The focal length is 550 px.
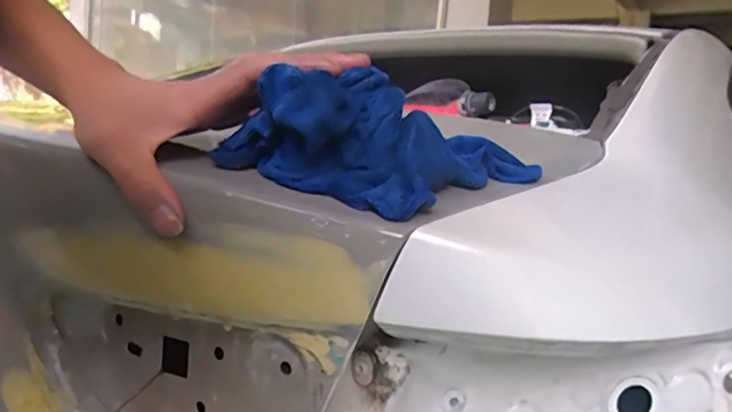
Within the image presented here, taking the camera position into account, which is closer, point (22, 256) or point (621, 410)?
point (22, 256)

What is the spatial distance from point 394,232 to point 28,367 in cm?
29.4

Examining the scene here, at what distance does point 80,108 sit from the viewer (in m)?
0.33

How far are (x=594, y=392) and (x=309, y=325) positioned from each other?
9.83 inches

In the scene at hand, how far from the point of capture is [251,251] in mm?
306

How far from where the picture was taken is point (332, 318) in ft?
0.99

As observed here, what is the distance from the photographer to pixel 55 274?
370 millimetres

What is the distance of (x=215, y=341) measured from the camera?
366 millimetres

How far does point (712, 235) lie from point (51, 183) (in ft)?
3.03

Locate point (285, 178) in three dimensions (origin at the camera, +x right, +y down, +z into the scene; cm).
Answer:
(-4.6, -1.6, 31.5)

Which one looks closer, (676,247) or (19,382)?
(19,382)

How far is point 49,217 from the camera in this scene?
360mm

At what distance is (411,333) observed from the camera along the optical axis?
29.4 centimetres

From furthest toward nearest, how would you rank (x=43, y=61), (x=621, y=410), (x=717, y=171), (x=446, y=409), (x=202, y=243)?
(x=717, y=171) → (x=621, y=410) → (x=446, y=409) → (x=43, y=61) → (x=202, y=243)

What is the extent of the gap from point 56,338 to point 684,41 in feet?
3.81

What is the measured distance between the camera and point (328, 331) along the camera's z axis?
0.31 m

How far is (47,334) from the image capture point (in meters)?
0.40

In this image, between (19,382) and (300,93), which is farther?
(19,382)

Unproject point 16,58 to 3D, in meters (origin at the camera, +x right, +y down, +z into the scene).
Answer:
(-0.240, -0.101, 0.379)

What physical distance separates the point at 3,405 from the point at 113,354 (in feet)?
0.27

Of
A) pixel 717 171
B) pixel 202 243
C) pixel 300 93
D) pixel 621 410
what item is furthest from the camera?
pixel 717 171

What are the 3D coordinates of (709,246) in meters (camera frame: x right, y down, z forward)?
(0.545, 0.065, 0.875)

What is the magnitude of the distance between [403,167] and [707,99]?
81.8 cm
